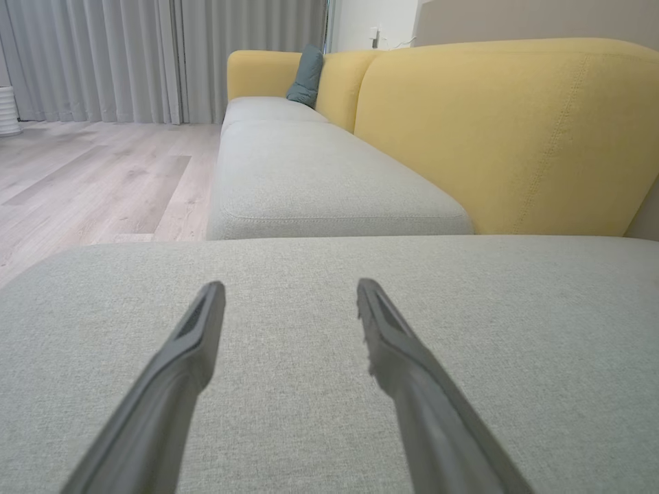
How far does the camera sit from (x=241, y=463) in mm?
194

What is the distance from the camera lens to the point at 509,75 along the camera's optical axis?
2.427ft

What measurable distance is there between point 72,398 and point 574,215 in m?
0.85

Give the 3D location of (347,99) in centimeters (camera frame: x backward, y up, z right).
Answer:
(-169.8, 72.4, 8.6)

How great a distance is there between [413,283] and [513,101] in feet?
1.78

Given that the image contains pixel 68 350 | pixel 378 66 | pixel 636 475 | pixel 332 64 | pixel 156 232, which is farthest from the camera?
pixel 332 64

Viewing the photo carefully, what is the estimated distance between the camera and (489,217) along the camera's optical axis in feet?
2.54

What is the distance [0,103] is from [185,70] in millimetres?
1587

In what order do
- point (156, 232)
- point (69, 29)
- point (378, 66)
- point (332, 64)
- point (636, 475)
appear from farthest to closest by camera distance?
1. point (69, 29)
2. point (332, 64)
3. point (378, 66)
4. point (156, 232)
5. point (636, 475)

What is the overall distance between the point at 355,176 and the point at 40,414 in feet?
2.33

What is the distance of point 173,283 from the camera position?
34.7 cm

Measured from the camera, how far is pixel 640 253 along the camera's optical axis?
55.8 centimetres

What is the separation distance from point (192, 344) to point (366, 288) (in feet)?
0.17

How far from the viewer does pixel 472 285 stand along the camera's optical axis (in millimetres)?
390

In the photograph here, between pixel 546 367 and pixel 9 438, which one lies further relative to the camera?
pixel 546 367

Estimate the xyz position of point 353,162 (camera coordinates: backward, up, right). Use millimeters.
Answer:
(-924, 227, 61)

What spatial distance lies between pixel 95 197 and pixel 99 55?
240.7 centimetres

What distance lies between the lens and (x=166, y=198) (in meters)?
1.52

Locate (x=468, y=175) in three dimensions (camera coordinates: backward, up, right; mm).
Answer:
(-837, 167, 324)

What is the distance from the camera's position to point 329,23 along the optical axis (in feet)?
10.61

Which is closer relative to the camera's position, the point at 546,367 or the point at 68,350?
the point at 68,350

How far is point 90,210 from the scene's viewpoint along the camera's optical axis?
133.2 centimetres

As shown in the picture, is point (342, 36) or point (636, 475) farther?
point (342, 36)
